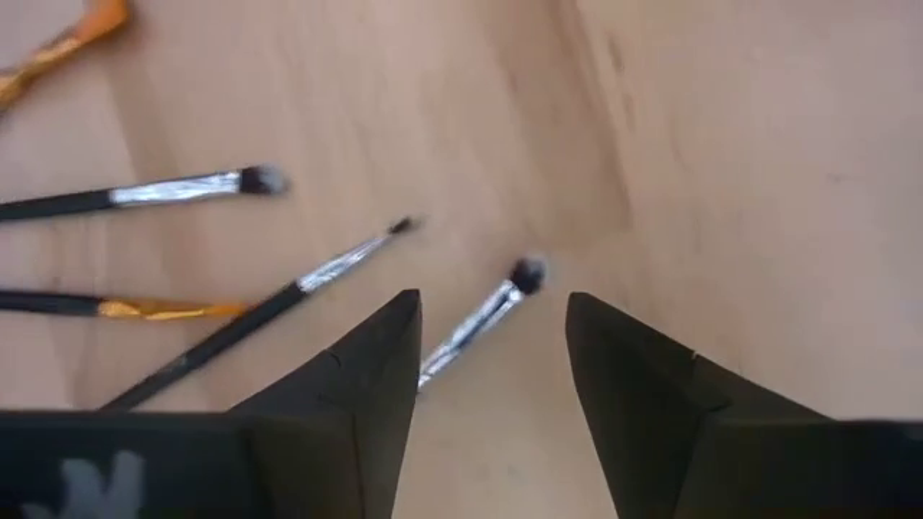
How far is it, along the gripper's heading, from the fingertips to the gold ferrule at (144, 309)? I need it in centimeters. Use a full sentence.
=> The axial distance from the jaws to the gold ferrule at (144, 309) is 3.6 centimeters.
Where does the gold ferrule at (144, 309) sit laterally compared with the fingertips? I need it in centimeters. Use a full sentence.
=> The left/right displacement of the gold ferrule at (144, 309) relative to the tool tip is 11.0 centimeters left.
